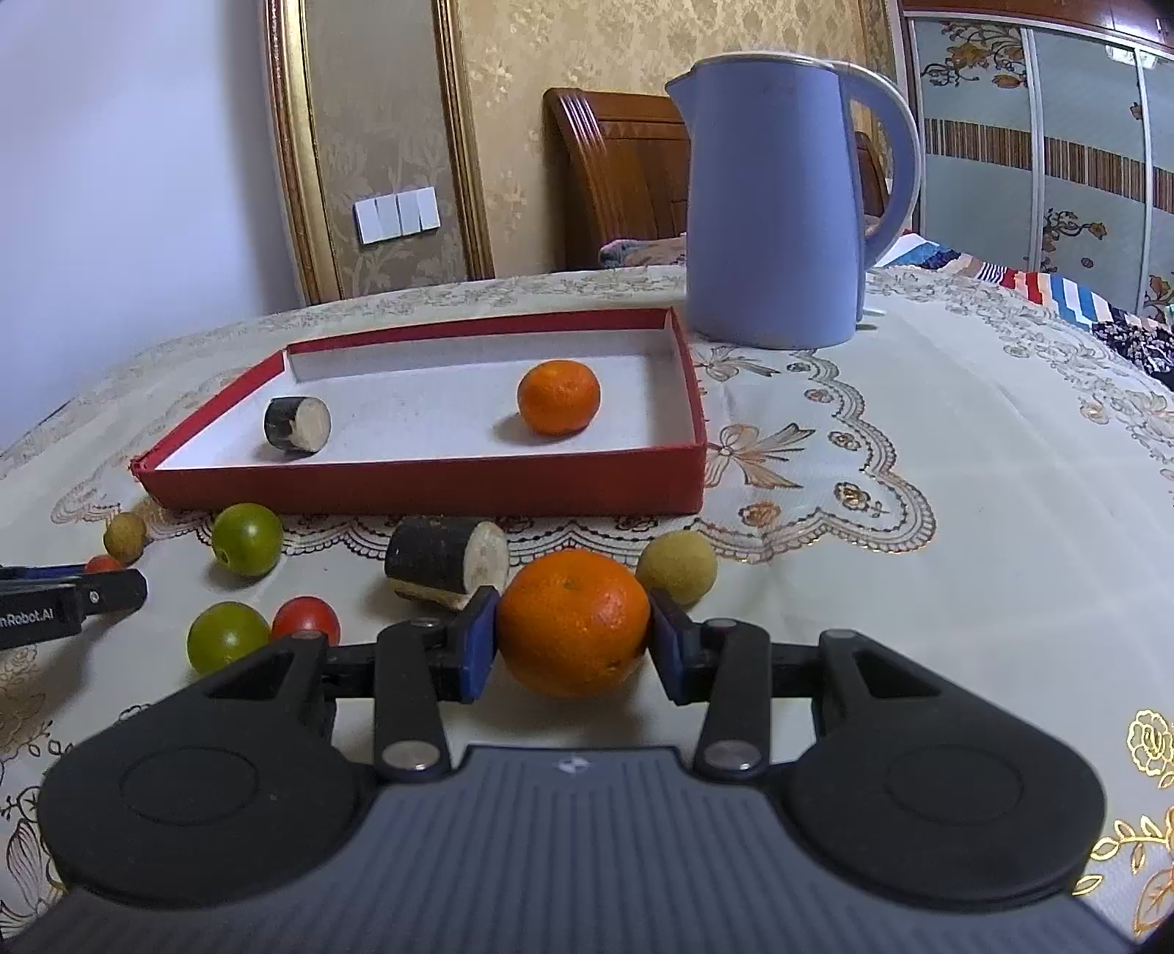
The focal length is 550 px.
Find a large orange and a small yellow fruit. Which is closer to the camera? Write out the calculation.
Large orange: pixel (572, 617), depth: about 12.0 cm
Small yellow fruit: pixel (679, 561), depth: about 18.0 cm
Compare the depths: 12.0 < 18.0
Closer to the camera: large orange
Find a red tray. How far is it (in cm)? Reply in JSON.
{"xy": [430, 432], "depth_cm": 31.8}
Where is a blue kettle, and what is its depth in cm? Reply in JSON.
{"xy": [780, 253], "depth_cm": 36.5}
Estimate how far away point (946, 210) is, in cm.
260.7
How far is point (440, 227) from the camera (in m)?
1.067
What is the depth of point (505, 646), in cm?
12.6
